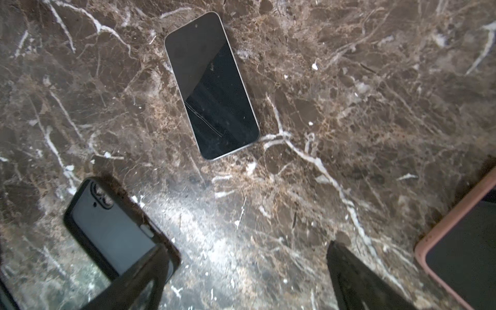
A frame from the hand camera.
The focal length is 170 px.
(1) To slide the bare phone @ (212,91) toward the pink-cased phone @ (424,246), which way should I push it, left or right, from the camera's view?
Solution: Right
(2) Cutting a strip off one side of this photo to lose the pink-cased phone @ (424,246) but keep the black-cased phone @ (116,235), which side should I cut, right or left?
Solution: Right
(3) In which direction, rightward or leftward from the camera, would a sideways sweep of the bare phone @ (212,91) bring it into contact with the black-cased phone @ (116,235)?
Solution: Leftward
